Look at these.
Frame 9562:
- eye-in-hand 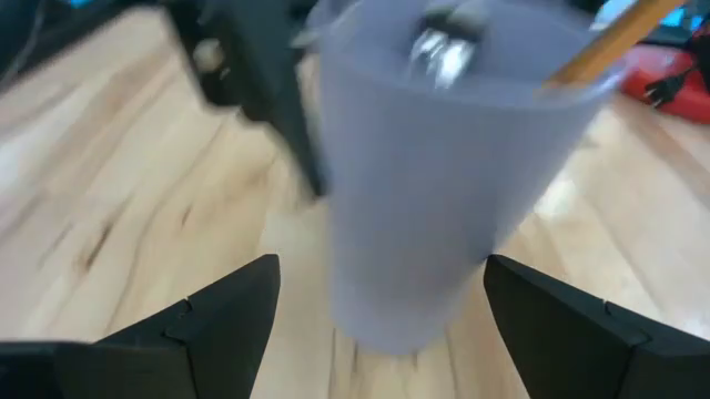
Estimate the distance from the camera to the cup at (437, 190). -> 8.8 cm
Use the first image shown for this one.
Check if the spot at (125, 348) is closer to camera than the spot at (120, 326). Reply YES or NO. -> YES
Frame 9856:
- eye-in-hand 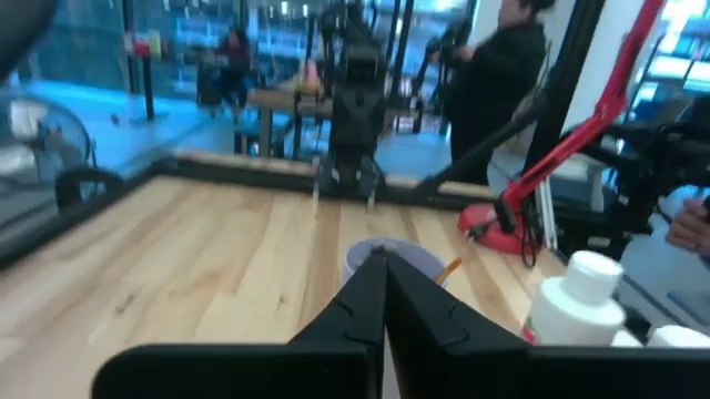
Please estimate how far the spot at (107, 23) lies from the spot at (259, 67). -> 181.1 cm
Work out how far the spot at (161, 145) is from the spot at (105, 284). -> 341.2 cm
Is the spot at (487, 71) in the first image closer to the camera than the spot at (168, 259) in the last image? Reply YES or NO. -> YES
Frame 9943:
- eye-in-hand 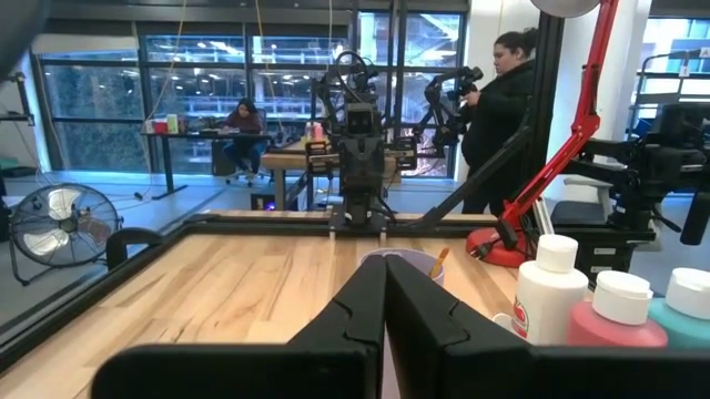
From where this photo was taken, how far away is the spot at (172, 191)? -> 440.5 cm
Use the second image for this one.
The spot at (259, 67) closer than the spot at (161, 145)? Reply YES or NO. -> NO
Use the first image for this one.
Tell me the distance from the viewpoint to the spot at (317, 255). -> 19.9 cm
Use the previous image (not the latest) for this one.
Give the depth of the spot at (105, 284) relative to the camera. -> 39.3 cm
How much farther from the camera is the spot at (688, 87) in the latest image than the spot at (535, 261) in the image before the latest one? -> 374.4 cm
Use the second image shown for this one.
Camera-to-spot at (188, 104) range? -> 431.1 cm
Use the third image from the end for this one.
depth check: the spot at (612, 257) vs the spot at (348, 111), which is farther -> The spot at (612, 257)
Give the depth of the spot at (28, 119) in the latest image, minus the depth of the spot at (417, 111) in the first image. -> 410.3 cm
